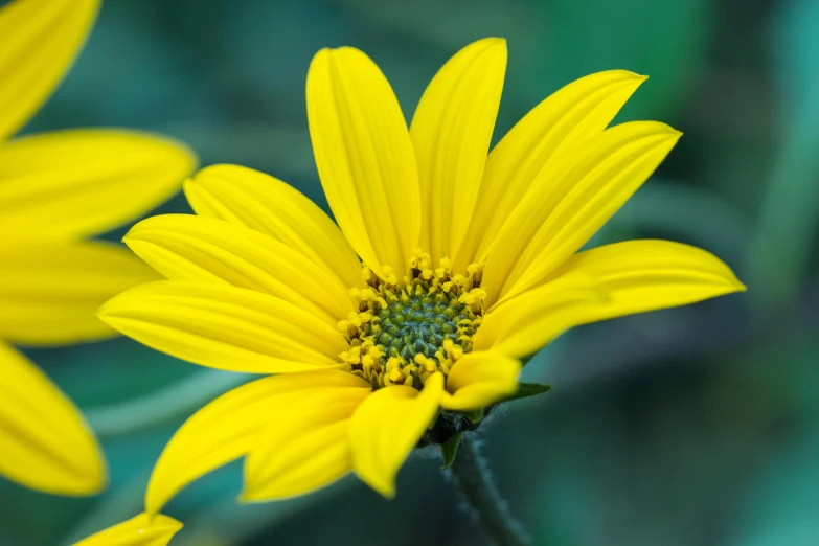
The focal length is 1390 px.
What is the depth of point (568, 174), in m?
0.14
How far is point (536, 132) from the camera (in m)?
0.14
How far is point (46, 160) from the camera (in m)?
0.17
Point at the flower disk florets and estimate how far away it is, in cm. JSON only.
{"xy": [412, 322], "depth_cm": 15.2}
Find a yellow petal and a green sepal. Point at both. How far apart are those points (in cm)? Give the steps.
Yellow petal: at (225, 326), depth ≈ 13.6 cm
Green sepal: at (528, 390), depth ≈ 12.9 cm
Offset across the image ≈ 3.0 cm
Depth offset = 13.6 − 12.9 = 0.7 cm
Total distance = √(offset across the image² + depth offset²) = √(3.0² + 0.7²) = 3.1 cm
